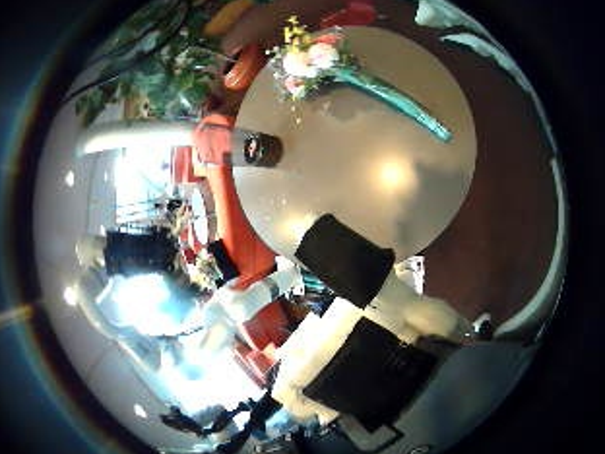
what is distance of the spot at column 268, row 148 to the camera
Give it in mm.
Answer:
411
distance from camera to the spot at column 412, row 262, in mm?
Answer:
350
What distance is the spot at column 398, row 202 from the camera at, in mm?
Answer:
293
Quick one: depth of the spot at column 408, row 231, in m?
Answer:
0.290
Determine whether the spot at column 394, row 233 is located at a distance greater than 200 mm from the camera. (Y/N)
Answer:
Y
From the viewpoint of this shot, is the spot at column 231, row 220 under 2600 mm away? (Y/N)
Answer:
Y
